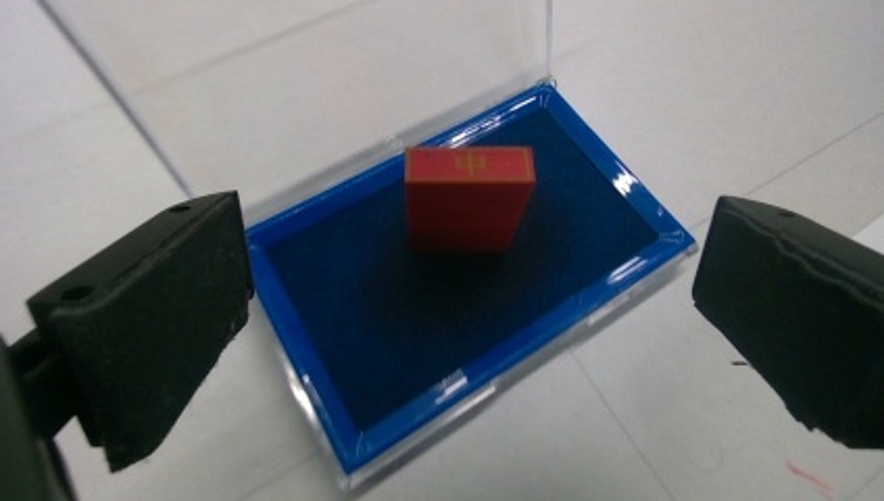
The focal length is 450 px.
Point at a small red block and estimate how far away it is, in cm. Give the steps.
Pixel: (470, 197)
Opposite edges: (407, 200), (528, 200)
Apparent size = 528 - 407 = 121 px
Real size ~ 3.3 cm
Depth = focal length * real size / apparent size = 450 * 3.3 / 121 = 12.3 cm
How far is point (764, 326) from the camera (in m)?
0.075
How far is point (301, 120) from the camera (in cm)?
18.9
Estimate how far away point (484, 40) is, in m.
0.211
